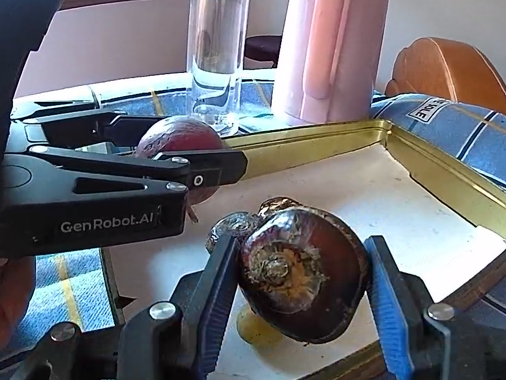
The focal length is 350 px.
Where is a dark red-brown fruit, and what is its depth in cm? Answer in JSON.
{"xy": [303, 275], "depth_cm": 9.8}
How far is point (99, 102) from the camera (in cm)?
38.0
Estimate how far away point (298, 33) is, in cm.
40.3
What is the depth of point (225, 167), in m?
0.17
